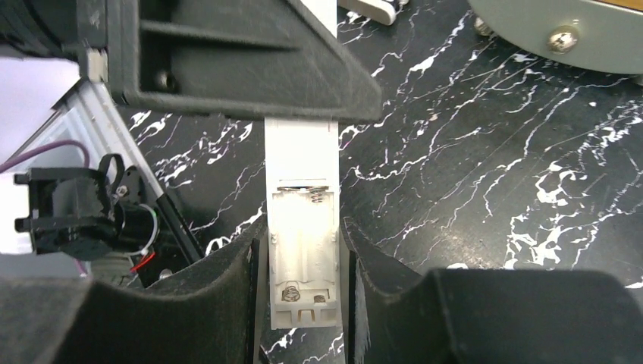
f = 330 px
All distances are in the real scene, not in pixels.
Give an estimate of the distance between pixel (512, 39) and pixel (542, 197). I'd say 16 cm.
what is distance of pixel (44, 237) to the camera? Approximately 30 cm.
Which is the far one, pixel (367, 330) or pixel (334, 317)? Looks like pixel (334, 317).
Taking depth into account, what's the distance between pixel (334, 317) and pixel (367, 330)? Straight line: 7 cm.
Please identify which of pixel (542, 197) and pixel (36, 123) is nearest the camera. Pretty sure it's pixel (542, 197).
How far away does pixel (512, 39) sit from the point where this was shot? 32 cm, roughly.
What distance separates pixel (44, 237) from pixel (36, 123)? Around 38 cm, point to point.
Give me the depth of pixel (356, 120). About 12 cm from the camera.
